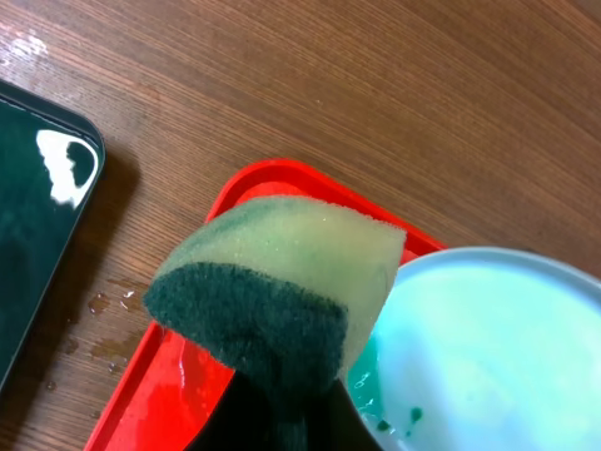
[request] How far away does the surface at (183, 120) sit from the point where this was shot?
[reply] Approximately 11.4 in
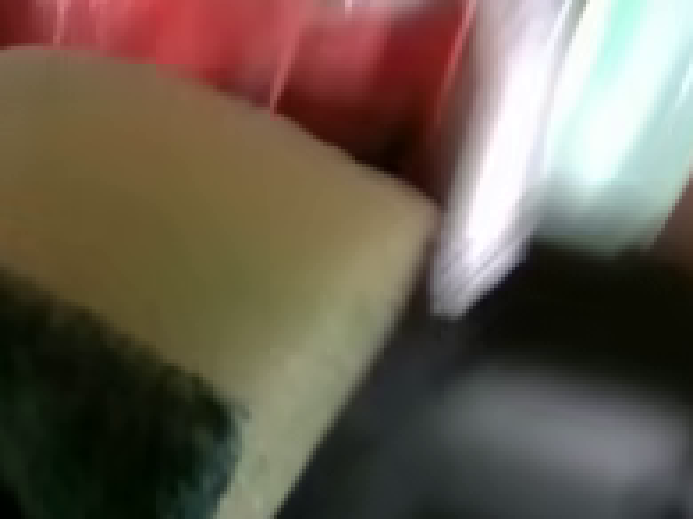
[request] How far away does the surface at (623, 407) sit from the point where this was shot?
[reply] Approximately 6.6 in
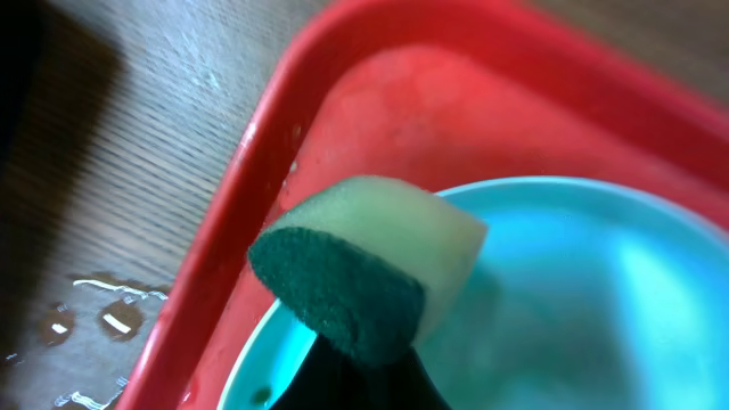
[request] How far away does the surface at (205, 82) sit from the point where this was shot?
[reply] Approximately 4.7 in
